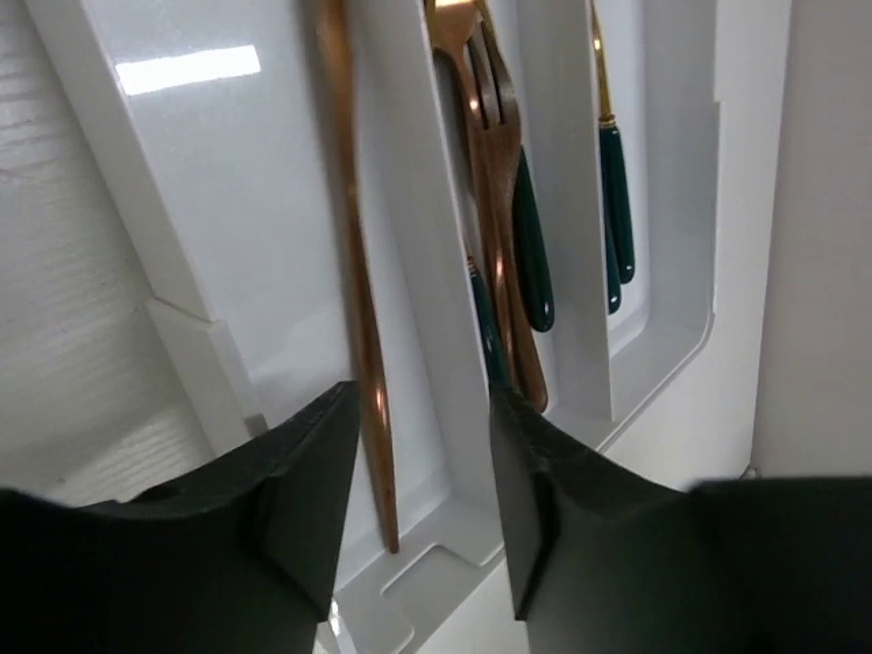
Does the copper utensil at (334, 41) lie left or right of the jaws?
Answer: left
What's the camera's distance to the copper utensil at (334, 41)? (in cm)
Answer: 14.9
